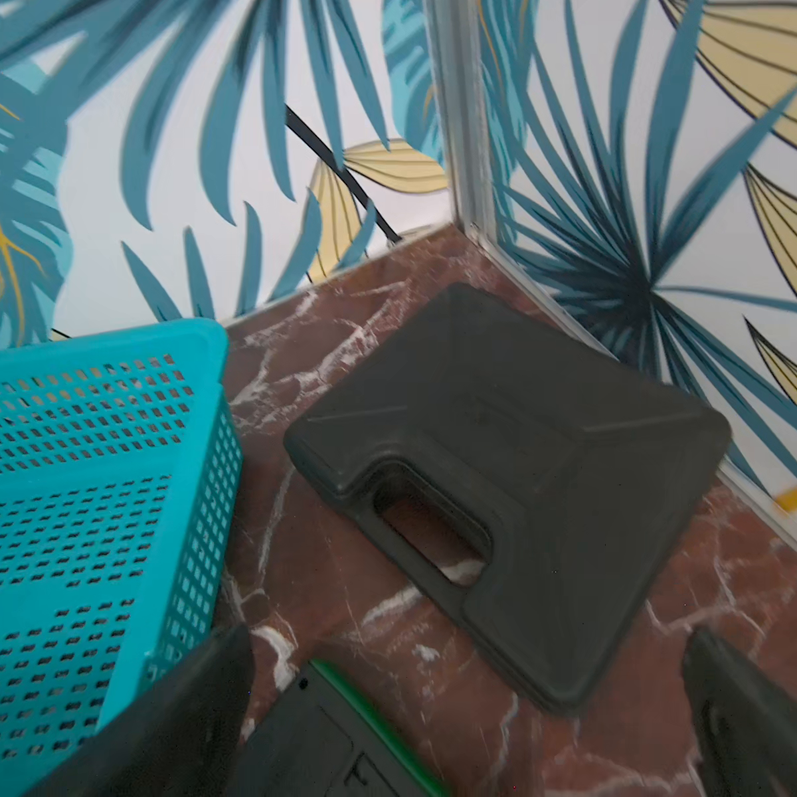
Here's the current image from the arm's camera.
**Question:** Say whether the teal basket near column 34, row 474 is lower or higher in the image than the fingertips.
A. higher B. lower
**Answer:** A

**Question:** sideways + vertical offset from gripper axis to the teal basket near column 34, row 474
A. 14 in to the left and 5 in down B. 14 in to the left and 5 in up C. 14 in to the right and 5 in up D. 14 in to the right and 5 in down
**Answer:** A

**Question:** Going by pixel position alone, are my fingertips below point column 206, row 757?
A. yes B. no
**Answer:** B

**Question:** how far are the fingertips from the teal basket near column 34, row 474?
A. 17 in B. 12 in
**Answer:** A

